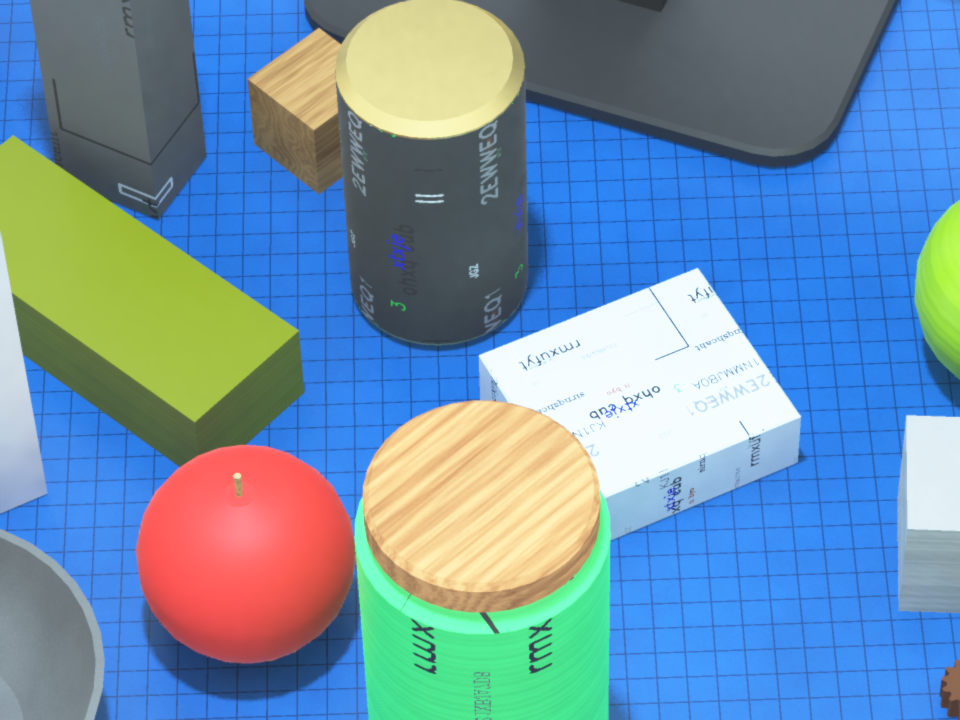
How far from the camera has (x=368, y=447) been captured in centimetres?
139.9

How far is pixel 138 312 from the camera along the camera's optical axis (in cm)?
139.3

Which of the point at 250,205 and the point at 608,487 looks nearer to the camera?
the point at 608,487

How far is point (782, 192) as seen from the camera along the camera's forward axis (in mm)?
1470

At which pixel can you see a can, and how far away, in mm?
[434, 169], 1346 mm

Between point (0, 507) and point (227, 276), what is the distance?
0.133m

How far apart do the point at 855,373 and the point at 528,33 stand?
0.657 feet

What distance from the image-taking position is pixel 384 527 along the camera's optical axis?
1.193 meters

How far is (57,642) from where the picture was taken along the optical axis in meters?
1.322

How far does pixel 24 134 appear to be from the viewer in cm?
149.6

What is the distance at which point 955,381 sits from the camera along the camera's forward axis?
1412 mm

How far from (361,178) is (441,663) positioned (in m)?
0.226

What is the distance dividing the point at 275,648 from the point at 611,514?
132mm

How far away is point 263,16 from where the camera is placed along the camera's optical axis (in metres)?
1.532

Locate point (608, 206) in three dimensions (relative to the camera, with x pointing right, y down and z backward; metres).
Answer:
(0.048, -0.058, -1.467)

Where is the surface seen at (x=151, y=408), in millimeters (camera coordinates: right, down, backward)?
(-117, 17, -1380)

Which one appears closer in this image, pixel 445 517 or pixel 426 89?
pixel 445 517

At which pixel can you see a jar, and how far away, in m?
[484, 570], 1.182 m

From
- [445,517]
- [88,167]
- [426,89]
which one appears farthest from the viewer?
[88,167]
